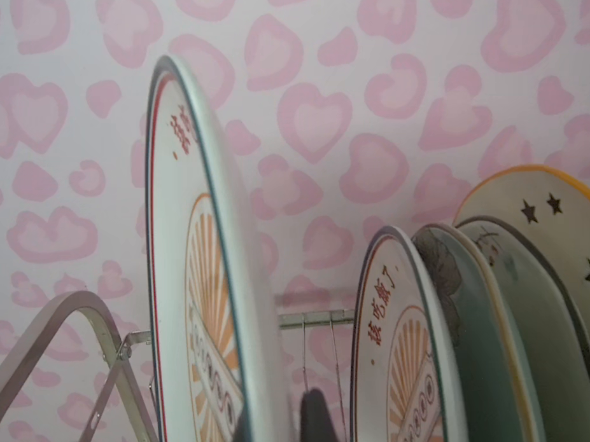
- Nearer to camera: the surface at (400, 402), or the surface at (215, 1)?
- the surface at (400, 402)
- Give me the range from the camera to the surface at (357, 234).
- ~469 mm
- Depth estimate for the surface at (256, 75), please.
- ~396 mm
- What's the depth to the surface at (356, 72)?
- ~393 mm
